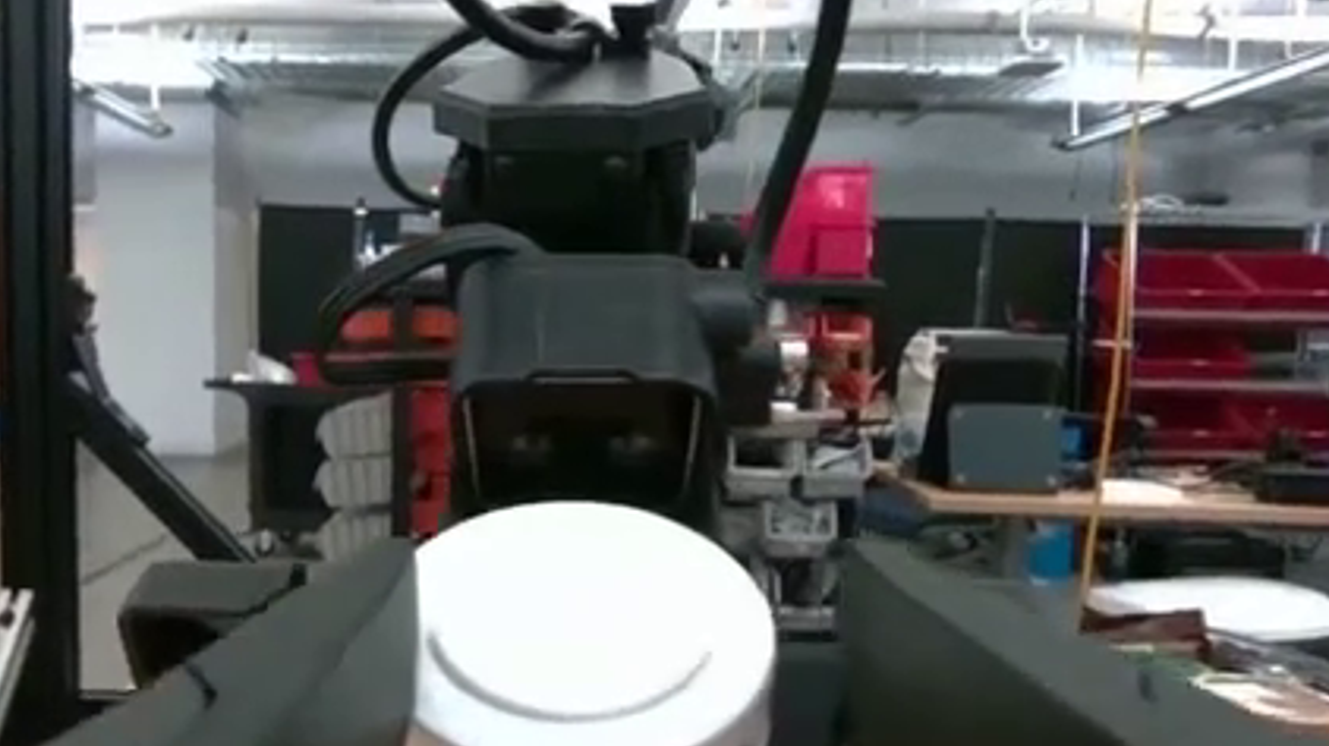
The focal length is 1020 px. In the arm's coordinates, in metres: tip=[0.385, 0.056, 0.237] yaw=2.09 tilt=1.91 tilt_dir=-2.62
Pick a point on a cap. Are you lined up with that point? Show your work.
Cap: at (590, 649)
Spot straight below the gripper: (622, 640)
Error right in the image: about -0.003 m
Error up in the image: about -0.002 m
Image right, in the arm's axes = (cos(yaw), sin(yaw)) = (cos(2.09), sin(2.09)) = (-0.496, 0.868)
Image up, in the arm's axes = (-sin(yaw), cos(yaw)) = (-0.868, -0.496)
Move = error right * image right + error up * image up = -0.003 * (-0.496, 0.868) + (-0.002) * (-0.868, -0.496) = (0.003, -0.002) m
Target = tip + move = (0.385, 0.056) + (0.003, -0.002) = (0.388, 0.054) m
Distance to move = sqrt(0.003^2 + (-0.002)^2) = 0.004 m
Lined up (within 0.02 m)? 0.004 < 0.02, so yes
